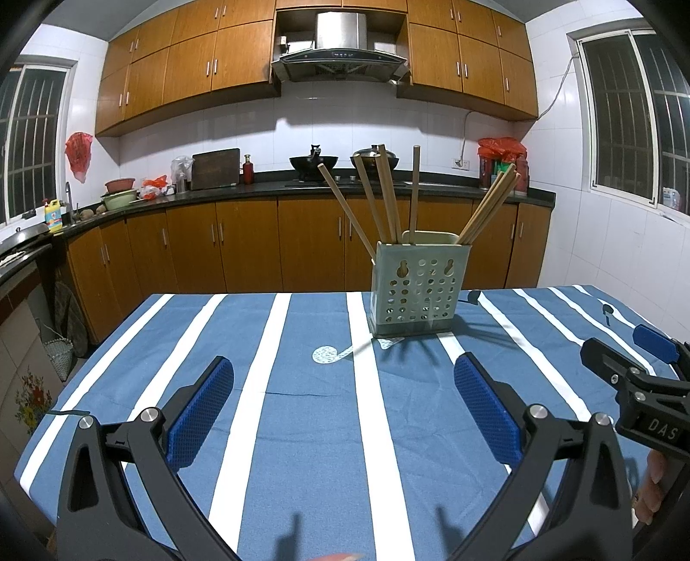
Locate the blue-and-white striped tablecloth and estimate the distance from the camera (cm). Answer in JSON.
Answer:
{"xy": [302, 432], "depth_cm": 23.1}

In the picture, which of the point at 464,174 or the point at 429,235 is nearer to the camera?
the point at 429,235

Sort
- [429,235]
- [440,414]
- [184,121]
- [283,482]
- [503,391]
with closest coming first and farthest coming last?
[503,391], [283,482], [440,414], [429,235], [184,121]

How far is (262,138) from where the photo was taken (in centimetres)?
175.6

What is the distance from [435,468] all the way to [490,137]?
245.5 centimetres

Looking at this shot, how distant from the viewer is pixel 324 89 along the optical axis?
1640 millimetres

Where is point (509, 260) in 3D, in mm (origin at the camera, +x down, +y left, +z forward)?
(-145, -1189, 1640)

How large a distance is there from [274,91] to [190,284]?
147.0 cm

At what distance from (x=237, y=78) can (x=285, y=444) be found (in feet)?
6.218

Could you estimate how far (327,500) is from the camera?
0.162 meters

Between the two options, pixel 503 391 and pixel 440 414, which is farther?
pixel 440 414

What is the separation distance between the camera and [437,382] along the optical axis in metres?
0.293

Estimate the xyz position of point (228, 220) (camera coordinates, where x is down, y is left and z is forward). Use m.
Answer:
(-0.348, 0.674, 1.429)

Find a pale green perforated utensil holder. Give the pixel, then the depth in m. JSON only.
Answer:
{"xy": [415, 289], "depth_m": 0.356}

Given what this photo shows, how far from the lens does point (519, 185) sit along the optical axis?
1.727 meters

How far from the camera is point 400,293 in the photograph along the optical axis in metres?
0.356

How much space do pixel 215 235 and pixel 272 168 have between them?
737 millimetres

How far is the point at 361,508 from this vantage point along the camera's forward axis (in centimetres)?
15.4

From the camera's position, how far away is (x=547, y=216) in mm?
1523
